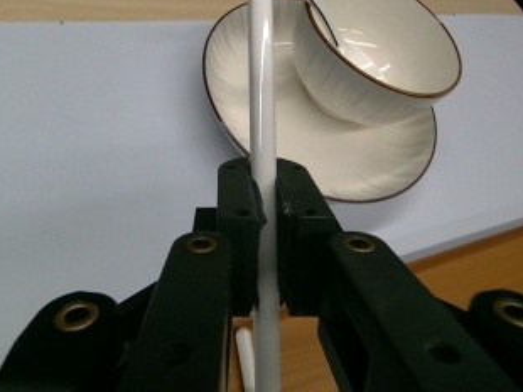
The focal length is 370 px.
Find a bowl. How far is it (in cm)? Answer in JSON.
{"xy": [375, 49], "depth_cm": 27.8}
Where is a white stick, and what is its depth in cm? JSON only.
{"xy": [262, 137], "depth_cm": 10.4}
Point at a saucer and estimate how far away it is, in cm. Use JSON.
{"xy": [365, 161], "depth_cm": 27.0}
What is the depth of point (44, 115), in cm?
22.4
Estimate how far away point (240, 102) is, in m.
0.263
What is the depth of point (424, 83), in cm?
25.6
